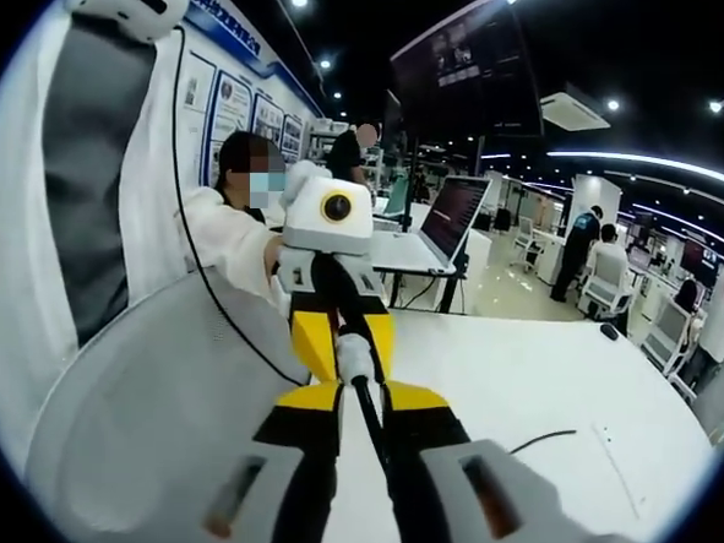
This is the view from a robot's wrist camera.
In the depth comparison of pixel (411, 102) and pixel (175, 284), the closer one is pixel (175, 284).
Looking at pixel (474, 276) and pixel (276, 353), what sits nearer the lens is pixel (276, 353).
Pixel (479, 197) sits 55.0 centimetres from the camera.
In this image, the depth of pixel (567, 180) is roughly 403.8 centimetres.
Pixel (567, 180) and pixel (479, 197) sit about 574.8 centimetres from each other.
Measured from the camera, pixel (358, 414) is 36.1 centimetres away.
